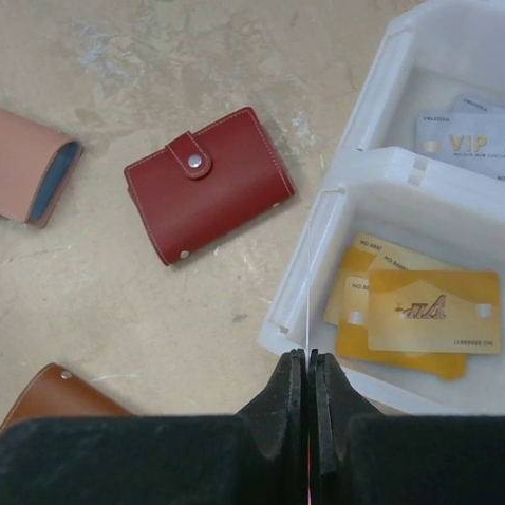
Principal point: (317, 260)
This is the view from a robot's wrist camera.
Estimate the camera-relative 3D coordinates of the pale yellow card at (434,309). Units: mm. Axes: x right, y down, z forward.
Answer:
(78, 32, 304)
